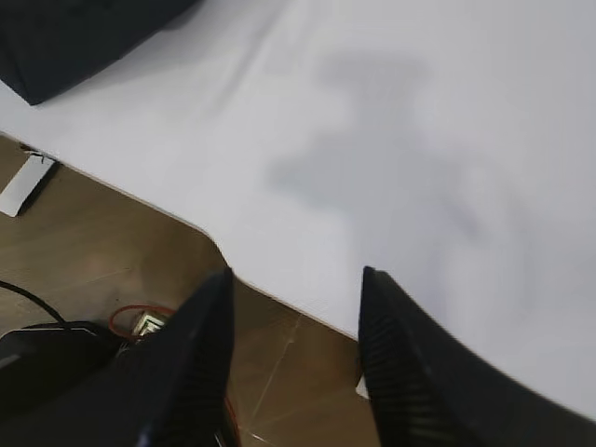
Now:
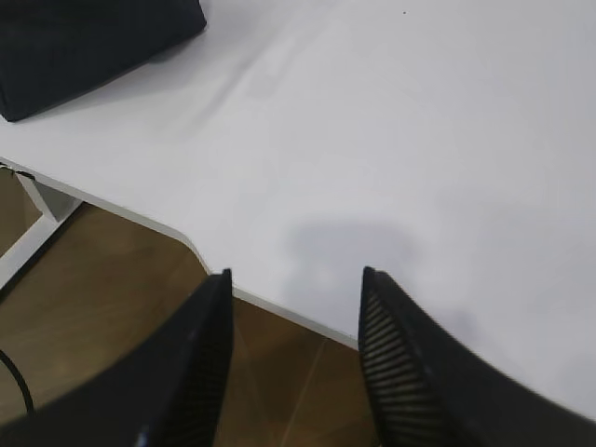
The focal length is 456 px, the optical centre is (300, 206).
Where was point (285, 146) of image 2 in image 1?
[301, 136]
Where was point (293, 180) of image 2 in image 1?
[308, 176]
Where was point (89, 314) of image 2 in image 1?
[114, 218]
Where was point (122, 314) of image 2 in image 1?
[144, 219]
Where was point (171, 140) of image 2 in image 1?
[190, 127]
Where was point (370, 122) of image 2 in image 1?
[387, 108]
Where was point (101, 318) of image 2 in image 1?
[126, 223]
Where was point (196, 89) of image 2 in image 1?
[211, 65]
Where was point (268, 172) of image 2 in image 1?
[284, 167]
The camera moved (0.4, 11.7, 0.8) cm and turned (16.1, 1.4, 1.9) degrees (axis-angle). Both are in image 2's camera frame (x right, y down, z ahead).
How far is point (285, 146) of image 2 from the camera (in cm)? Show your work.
Match in image 1: (301, 136)
Lens distortion: small
Corrected for the turn = (301, 136) rotated by (-16.1, -1.4, -1.9) degrees = (290, 265)
Disparity in y = 265 - 146 = 119 px
Pixels from centre = 265 - 206 = 59 px
Depth = (focal length × move down - pixels from centre × move ahead) / disparity = (456 × 11.7 - 59 × 0.8) / 119 = (5335.2 - 47.2) / 119 = 5288 / 119 = 44.4 cm
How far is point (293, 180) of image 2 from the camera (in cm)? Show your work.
Match in image 1: (308, 176)
Lens distortion: small
Corrected for the turn = (308, 176) rotated by (-16.1, -1.4, -1.9) degrees = (298, 306)
Disparity in y = 306 - 180 = 126 px
Pixels from centre = 306 - 206 = 100 px
Depth = (focal length × move down - pixels from centre × move ahead) / disparity = (456 × 11.7 - 100 × 0.8) / 126 = (5335.2 - 80) / 126 = 5255.2 / 126 = 41.7 cm
